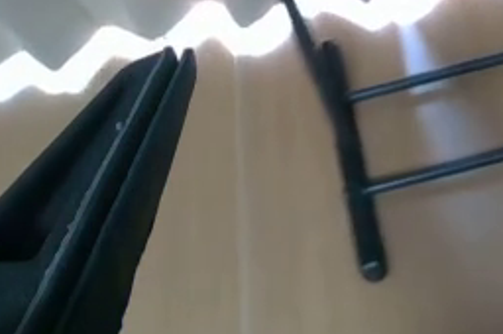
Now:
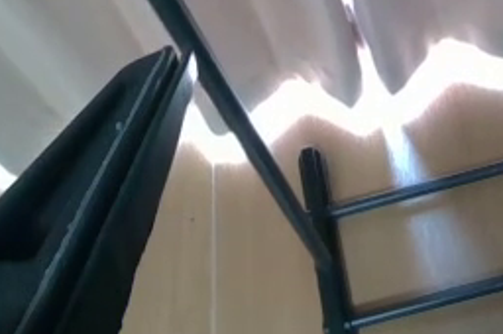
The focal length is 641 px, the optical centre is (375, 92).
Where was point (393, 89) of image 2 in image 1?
out of view
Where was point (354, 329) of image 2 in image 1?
[371, 194]
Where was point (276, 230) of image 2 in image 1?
[297, 116]
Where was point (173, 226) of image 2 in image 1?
[201, 116]
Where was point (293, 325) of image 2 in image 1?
[315, 195]
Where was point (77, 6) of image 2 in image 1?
out of view
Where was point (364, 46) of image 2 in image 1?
out of view
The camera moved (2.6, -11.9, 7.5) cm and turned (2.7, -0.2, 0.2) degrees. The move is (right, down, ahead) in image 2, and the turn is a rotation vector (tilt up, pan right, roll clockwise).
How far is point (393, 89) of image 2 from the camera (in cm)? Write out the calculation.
Match in image 1: out of view, so can't triangulate
Depth ≈ 102.5 cm
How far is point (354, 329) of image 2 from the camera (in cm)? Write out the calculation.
Match in image 1: (371, 194)
Lens distortion: small
Corrected for the turn = (371, 194) rotated by (-2.7, 0.2, -0.2) degrees = (374, 225)
Shift in y = 225 − 329 = -104 px
Pixels from centre = 225 − 92 = 133 px
Depth = (focal length × move down − pixels from centre × move ahead) ÷ shift = (641 × (-11.9) − 133 × 7.5) ÷ (-104) = (-7627.9 − 997.5) ÷ (-104) = -8625.4 ÷ (-104) = 82.9 cm
